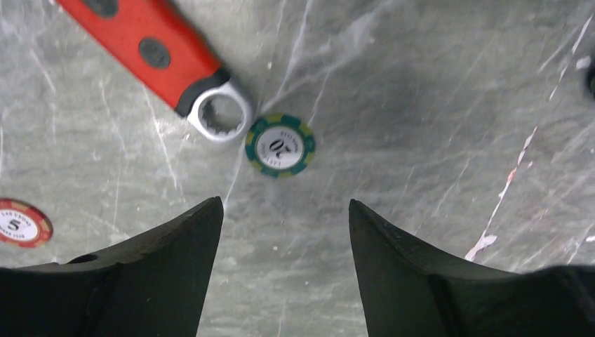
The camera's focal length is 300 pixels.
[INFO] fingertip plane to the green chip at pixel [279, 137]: 43 millimeters
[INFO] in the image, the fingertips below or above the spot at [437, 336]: Above
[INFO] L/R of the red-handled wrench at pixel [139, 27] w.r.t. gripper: Left
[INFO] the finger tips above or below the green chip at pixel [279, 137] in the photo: Below
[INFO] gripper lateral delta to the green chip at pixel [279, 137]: Left: 4 millimeters
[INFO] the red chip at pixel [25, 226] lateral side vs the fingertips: Left
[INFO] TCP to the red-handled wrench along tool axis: 47 millimeters
